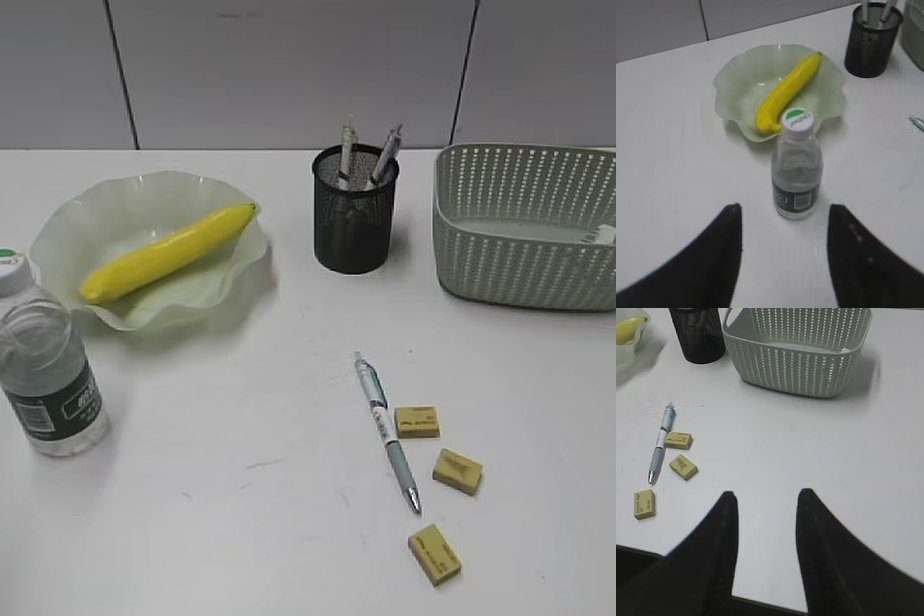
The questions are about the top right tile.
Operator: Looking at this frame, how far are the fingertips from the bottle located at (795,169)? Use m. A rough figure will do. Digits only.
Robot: 0.21
